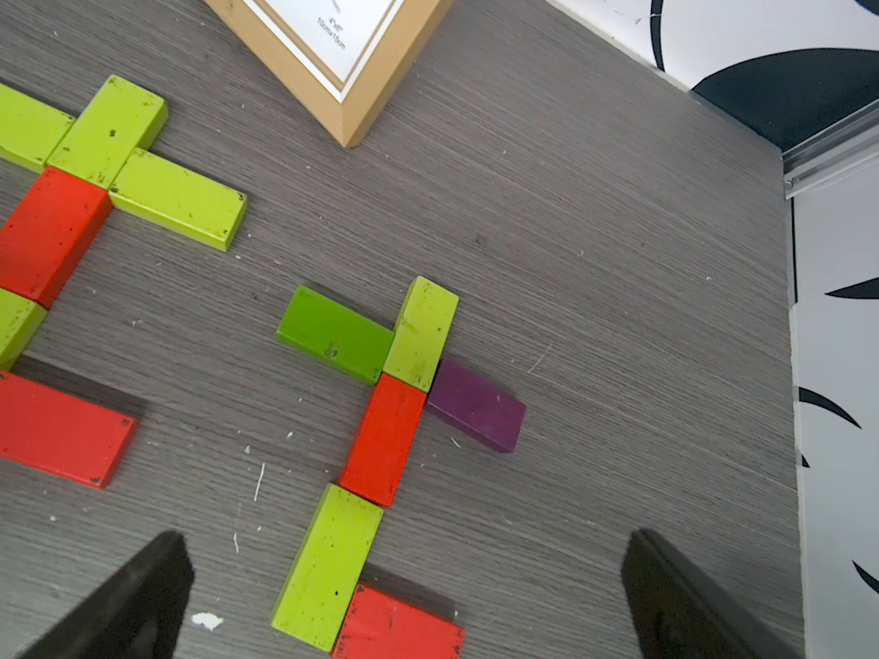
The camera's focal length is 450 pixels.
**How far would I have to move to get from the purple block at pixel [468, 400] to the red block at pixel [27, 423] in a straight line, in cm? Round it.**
21

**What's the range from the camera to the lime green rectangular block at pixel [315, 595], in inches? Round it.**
8

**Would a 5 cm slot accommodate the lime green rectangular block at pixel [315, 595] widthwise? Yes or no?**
yes

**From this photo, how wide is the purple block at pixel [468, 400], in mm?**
31

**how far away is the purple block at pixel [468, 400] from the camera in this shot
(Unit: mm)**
260

